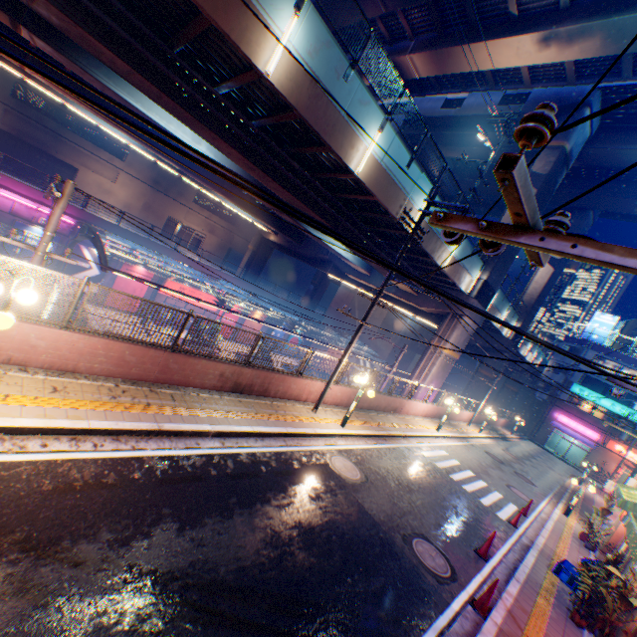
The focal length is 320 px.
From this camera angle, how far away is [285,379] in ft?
39.5

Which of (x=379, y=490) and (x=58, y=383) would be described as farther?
(x=379, y=490)

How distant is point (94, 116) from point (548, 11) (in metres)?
32.6

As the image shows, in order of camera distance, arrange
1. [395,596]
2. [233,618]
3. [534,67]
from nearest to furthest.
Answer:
1. [233,618]
2. [395,596]
3. [534,67]

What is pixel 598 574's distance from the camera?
873cm

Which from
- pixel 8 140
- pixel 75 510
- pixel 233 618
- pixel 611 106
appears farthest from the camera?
pixel 8 140

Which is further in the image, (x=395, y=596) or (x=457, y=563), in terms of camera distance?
(x=457, y=563)

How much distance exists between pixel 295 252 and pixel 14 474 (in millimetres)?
37255

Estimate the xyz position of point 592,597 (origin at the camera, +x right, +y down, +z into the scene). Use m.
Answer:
(7.65, 7.79, 8.88)

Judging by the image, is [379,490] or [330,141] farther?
[330,141]

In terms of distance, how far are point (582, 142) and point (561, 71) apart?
590cm

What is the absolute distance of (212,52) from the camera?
401 inches

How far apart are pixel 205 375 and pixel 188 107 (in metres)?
9.69

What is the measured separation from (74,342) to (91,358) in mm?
553

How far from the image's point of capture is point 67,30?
9.98 metres

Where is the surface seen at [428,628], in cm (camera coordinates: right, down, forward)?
(211, 594, 610)

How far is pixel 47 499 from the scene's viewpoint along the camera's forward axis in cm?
479

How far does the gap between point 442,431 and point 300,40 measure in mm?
21632

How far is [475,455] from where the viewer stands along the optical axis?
20.6 m

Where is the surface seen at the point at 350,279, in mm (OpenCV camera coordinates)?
(3386, -4116, 33344)

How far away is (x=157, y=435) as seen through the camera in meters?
7.24

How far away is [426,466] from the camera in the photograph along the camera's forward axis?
46.7 ft

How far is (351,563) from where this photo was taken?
664cm
